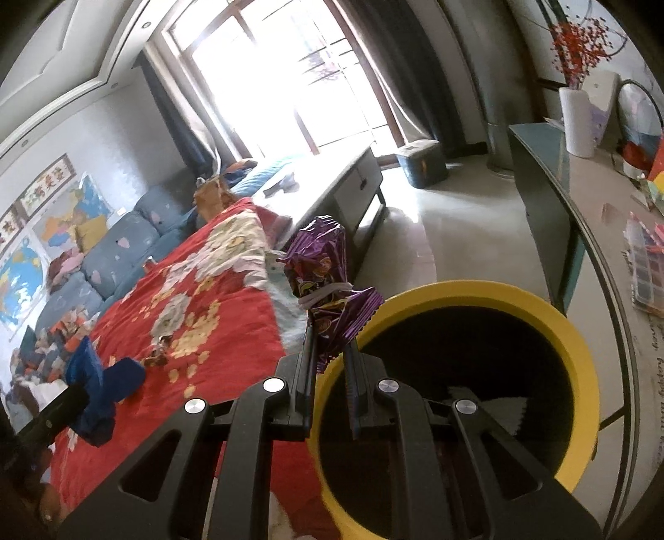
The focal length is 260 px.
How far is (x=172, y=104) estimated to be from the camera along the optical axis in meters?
1.900

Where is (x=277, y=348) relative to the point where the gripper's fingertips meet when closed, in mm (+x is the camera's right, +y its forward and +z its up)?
(-49, 92, -31)

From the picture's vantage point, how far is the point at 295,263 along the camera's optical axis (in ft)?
0.370

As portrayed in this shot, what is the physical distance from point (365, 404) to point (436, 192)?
1.559 meters

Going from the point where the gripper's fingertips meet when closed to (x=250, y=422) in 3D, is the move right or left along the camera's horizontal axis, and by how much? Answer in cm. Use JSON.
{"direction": "left", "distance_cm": 2.3}

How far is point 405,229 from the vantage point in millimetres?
1250

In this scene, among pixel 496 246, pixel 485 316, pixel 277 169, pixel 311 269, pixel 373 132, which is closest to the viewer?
pixel 311 269

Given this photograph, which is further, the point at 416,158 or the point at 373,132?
the point at 373,132

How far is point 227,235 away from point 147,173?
3.127m

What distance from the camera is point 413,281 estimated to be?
3.206 ft

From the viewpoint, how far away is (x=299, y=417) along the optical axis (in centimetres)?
6.7

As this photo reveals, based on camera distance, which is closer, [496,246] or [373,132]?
[496,246]

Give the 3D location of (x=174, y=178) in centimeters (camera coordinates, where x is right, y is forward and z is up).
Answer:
(-190.3, 253.6, 115.8)

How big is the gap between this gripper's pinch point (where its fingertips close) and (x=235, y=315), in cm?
16.9

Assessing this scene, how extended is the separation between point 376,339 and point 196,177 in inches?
110.07

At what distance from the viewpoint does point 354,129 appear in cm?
202.4

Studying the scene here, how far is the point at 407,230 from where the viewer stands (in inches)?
48.91

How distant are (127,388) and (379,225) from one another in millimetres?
1343

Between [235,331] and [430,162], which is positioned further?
[430,162]

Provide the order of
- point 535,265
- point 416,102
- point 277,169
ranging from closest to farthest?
point 535,265
point 416,102
point 277,169

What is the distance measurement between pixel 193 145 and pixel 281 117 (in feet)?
3.158

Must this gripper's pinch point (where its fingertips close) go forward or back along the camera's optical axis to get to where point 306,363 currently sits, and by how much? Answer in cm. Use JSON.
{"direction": "back", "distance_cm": 3.9}

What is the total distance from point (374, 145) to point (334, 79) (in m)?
0.699

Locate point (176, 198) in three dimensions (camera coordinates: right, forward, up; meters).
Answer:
(-1.803, 2.514, 0.885)

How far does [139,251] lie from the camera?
2.103 m

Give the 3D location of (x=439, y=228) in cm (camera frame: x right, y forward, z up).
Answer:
(53.0, 114.2, 22.0)

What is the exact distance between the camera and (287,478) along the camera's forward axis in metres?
0.123
